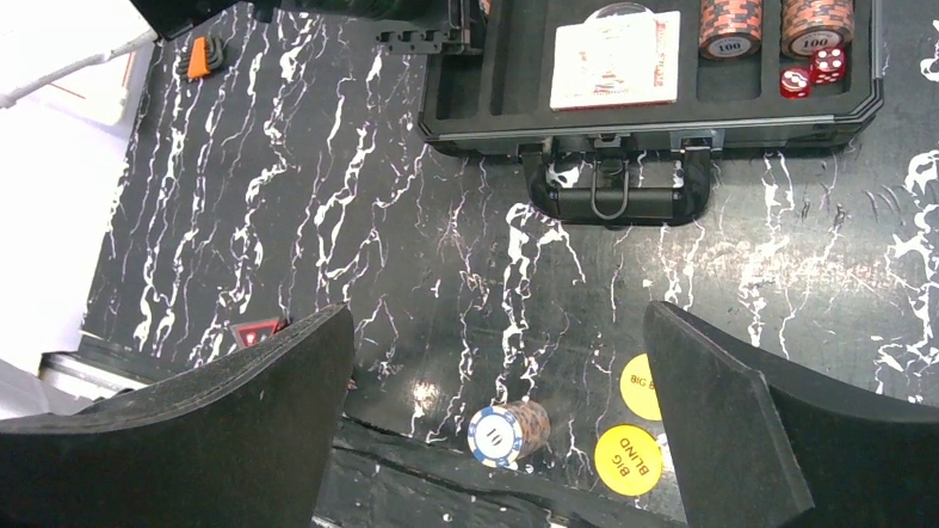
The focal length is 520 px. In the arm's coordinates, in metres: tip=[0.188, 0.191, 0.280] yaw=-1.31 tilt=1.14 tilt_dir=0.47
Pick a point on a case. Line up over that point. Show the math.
Case: at (486, 116)
Spot straight below the gripper: (645, 341)
Gap right in the image ≈ -0.104 m
Gap up in the image ≈ 0.178 m
Image right, in the arm's axes = (cos(yaw), sin(yaw)) = (cos(-1.31), sin(-1.31)) = (0.258, -0.966)
Image up, in the arm's axes = (-sin(yaw), cos(yaw)) = (0.966, 0.258)
Move = gap right × image right + gap up × image up = -0.104 × (0.258, -0.966) + 0.178 × (0.966, 0.258) = (0.145, 0.146) m
Goal = tip + move = (0.188, 0.191) + (0.145, 0.146) = (0.333, 0.337) m
Length of the move = √(0.145² + 0.146²) = 0.206 m
Already lined up (within 0.02 m)? 0.206 ≥ 0.02, so no
